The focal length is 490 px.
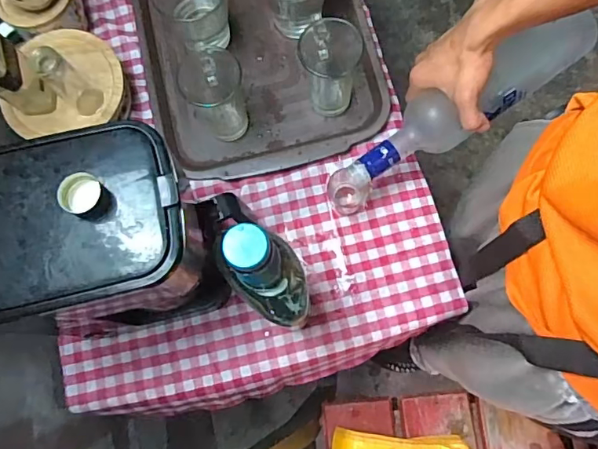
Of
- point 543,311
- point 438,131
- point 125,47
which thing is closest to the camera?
point 543,311

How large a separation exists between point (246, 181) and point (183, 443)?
2.464 feet

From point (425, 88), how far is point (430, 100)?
0.015 metres

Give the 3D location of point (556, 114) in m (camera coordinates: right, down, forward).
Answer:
(0.249, -0.107, 0.474)

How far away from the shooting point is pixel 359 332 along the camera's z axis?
1.895 ft

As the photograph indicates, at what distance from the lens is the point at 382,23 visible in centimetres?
141.5

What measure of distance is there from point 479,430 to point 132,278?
0.656m

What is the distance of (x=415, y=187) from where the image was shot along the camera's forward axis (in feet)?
2.015

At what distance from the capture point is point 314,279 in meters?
0.593

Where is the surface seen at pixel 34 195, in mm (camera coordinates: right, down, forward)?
(-197, -22, 364)

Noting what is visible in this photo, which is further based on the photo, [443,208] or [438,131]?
[443,208]

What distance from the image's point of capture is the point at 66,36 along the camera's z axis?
24.30 inches

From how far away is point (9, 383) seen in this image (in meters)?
0.513

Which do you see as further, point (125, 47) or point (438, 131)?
point (125, 47)

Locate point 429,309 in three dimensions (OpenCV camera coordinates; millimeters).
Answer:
(154, 101, 579)

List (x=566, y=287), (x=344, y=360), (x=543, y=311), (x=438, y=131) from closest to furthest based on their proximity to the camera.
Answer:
(x=566, y=287), (x=543, y=311), (x=438, y=131), (x=344, y=360)

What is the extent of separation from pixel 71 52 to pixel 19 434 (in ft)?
1.455

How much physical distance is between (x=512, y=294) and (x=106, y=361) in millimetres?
452

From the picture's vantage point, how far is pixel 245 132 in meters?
0.640

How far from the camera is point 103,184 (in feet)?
1.193

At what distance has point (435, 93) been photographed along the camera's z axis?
531 millimetres

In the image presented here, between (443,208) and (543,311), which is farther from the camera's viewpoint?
(443,208)

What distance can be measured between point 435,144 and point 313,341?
0.266 meters
